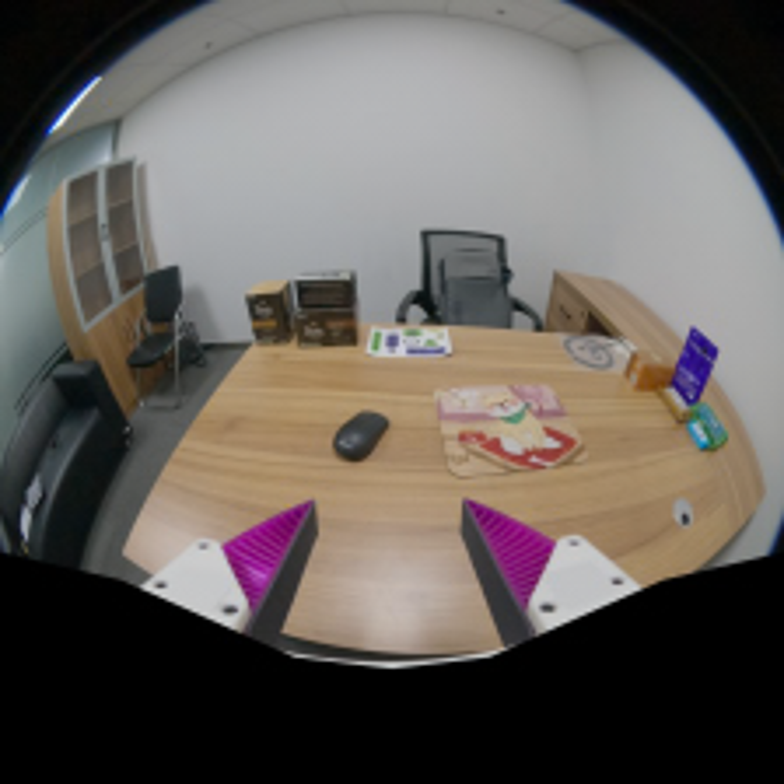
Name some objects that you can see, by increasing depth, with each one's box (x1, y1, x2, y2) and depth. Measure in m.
- black computer mouse: [332, 410, 388, 462]; 0.473 m
- cartoon mouse pad: [434, 385, 584, 476]; 0.506 m
- brown cardboard box: [245, 280, 294, 343]; 0.674 m
- brown cardboard box: [294, 301, 360, 346]; 0.697 m
- wooden cabinet: [546, 273, 620, 336]; 1.207 m
- black office chair: [396, 231, 542, 332]; 1.263 m
- black office chair: [126, 266, 186, 410]; 1.848 m

